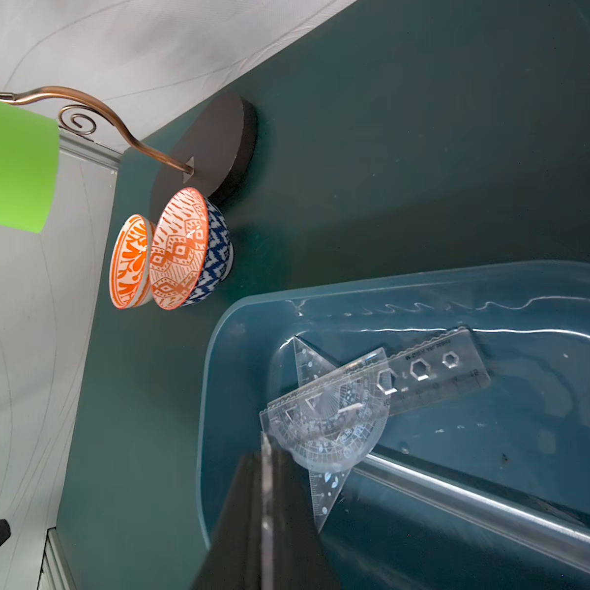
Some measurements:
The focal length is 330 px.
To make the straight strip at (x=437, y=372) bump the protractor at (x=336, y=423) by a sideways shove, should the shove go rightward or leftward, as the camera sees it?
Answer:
leftward
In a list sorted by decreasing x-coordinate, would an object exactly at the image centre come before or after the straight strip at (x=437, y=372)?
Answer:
after
